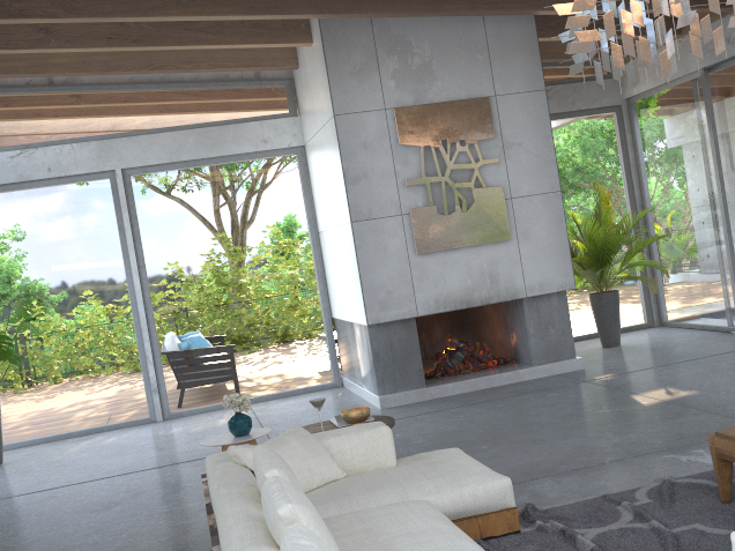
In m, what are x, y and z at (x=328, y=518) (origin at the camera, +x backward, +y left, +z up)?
(-4.48, 0.17, -1.05)

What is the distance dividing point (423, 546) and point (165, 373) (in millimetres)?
7610

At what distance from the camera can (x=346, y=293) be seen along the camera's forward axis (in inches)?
399

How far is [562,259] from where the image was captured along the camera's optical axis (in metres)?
9.62

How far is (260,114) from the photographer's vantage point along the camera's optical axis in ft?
36.9

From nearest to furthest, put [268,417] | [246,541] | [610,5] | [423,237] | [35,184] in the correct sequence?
[246,541], [610,5], [423,237], [268,417], [35,184]

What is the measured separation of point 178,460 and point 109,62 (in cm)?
424

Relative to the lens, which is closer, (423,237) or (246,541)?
(246,541)

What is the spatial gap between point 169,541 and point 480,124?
5077mm

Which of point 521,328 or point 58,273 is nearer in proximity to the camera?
point 521,328

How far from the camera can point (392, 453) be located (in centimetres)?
546

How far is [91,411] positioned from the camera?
10918mm

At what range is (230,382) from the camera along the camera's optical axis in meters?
11.2

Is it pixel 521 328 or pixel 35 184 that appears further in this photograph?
pixel 35 184

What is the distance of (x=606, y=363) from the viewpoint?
979 cm

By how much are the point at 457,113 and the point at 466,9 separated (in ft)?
3.26

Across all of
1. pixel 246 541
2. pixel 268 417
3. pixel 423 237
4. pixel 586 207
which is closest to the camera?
pixel 246 541

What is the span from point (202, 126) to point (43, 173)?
1.68 metres

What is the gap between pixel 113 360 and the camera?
36.0ft

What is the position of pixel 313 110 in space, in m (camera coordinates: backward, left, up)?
(-10.28, 0.53, 1.65)

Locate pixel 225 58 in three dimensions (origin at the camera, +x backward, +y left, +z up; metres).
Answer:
(-10.61, 1.44, 2.22)

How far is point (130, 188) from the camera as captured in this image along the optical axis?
1096 centimetres

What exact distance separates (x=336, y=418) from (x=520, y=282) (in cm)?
377
